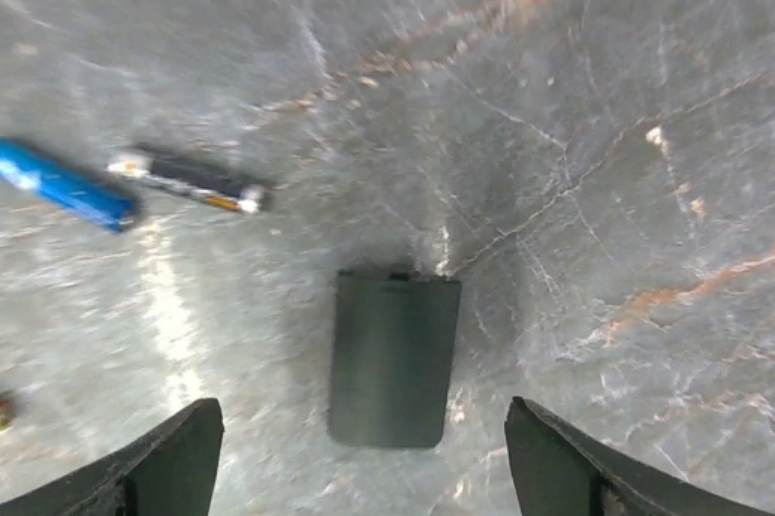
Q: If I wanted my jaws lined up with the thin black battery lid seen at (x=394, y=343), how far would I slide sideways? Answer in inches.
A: right 0.4 inches
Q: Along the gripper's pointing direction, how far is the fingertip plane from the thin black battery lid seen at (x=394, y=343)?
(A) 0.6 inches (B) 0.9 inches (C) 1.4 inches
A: (C) 1.4 inches
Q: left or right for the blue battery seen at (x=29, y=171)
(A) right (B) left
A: (B) left
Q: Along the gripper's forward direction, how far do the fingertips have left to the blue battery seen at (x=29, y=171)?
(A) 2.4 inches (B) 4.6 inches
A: (A) 2.4 inches
